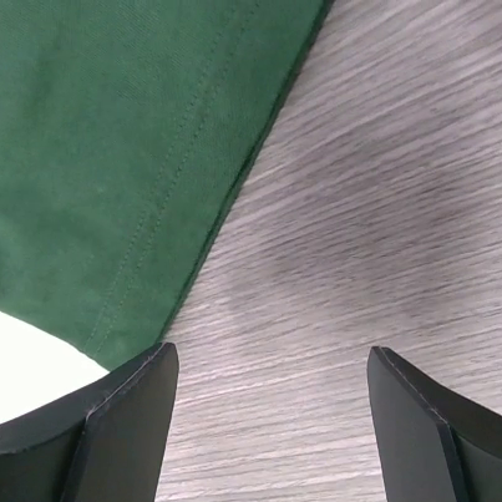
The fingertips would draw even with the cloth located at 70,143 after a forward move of nine centimetres.
